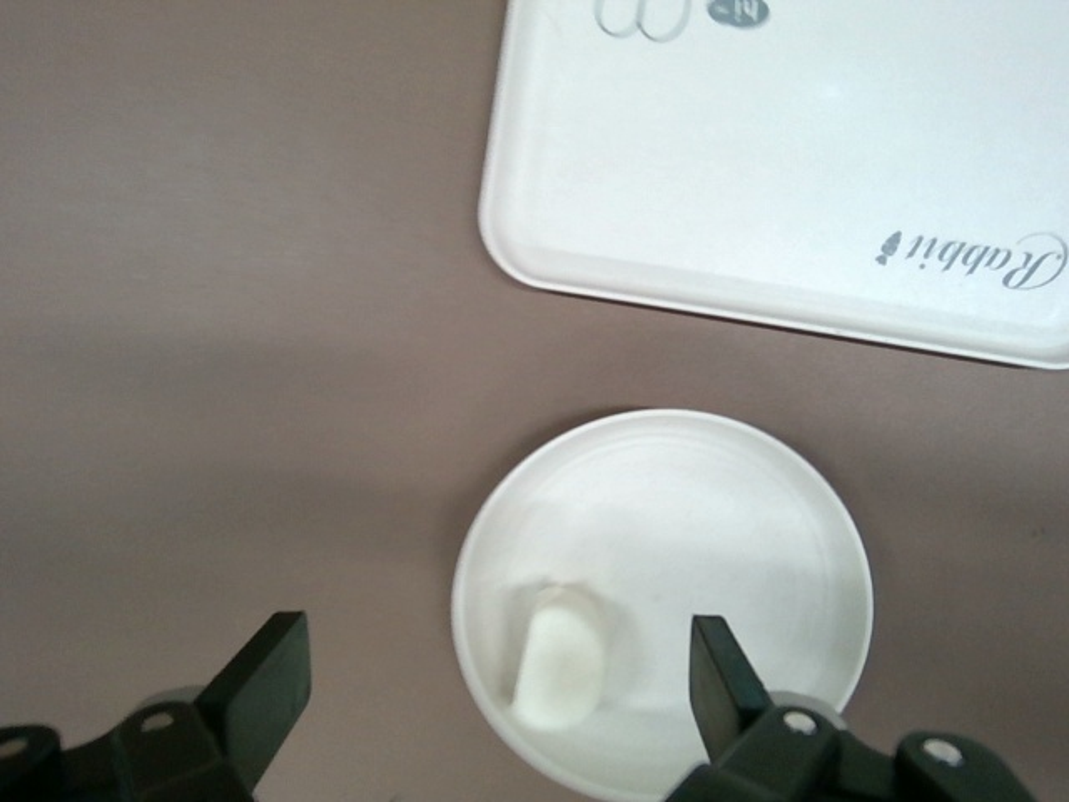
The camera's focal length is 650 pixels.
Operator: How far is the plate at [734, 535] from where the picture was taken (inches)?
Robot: 12.6 inches
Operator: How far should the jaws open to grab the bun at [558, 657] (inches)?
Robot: 1.6 inches
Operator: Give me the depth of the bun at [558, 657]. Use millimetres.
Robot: 307 millimetres
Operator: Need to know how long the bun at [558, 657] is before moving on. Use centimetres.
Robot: 6.7 centimetres
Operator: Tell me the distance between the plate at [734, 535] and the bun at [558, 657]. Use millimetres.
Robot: 105 millimetres
